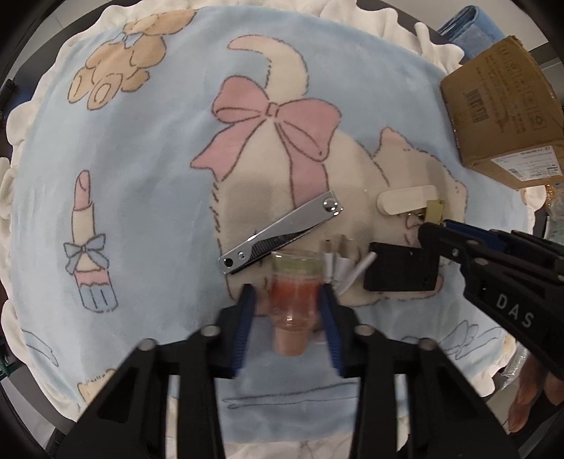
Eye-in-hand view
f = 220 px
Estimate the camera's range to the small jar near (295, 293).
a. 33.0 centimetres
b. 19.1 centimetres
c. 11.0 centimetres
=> c.
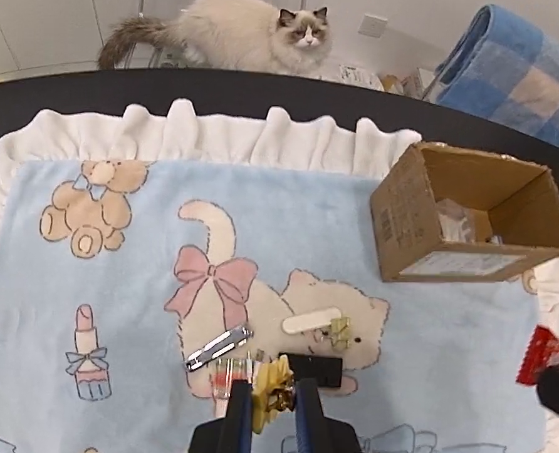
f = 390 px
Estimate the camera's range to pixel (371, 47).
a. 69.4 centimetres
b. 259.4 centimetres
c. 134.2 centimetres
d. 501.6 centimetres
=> c.
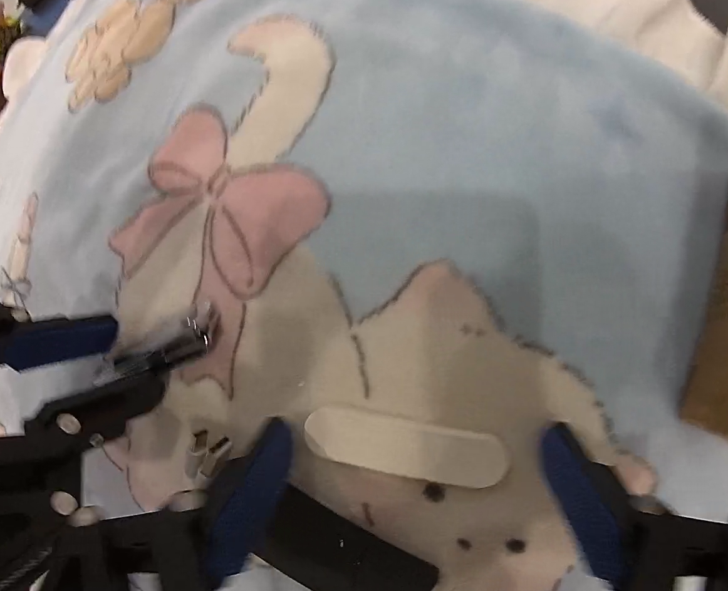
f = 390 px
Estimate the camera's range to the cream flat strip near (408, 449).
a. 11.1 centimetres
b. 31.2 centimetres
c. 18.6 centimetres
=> a.
